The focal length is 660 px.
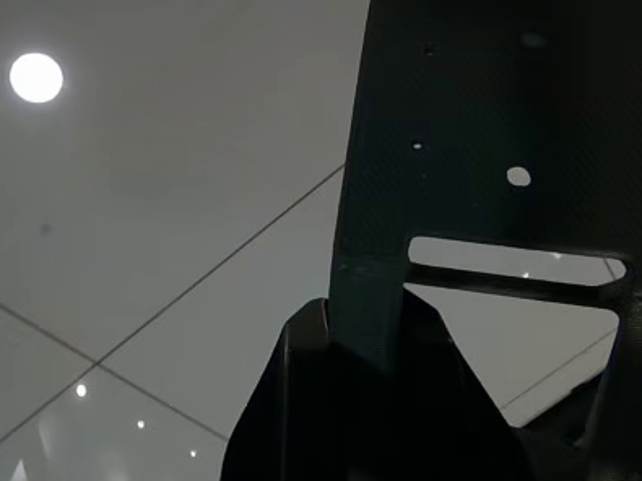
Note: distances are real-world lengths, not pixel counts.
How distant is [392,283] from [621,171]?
1.31 inches

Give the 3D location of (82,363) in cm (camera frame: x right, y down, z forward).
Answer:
(-29.7, 15.2, 81.0)

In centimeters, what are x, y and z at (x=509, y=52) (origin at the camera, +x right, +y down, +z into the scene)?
(2.6, -2.6, 9.0)

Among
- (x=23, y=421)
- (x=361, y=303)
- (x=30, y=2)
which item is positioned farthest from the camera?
(x=23, y=421)

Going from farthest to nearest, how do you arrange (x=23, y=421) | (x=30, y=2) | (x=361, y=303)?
(x=23, y=421)
(x=30, y=2)
(x=361, y=303)

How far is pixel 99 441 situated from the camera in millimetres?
891

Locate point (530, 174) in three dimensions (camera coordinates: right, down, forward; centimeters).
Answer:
(2.7, -0.9, 8.7)

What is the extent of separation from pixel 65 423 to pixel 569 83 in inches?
35.20

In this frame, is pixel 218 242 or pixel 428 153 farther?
pixel 218 242

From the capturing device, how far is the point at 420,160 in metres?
0.087

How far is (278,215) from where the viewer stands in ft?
2.425

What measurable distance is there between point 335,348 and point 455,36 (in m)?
0.046

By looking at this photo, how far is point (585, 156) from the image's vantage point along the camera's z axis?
8.7 cm

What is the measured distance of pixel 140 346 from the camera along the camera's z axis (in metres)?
0.807

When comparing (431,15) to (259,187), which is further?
(259,187)

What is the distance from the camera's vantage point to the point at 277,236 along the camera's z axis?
0.763 metres

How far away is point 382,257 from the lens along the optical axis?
0.086 meters

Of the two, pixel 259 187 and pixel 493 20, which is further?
pixel 259 187

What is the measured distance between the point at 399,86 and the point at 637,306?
0.042 metres

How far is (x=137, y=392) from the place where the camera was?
0.866 meters

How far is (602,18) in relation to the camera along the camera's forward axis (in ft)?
0.295

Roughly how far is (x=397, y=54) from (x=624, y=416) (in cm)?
5.8
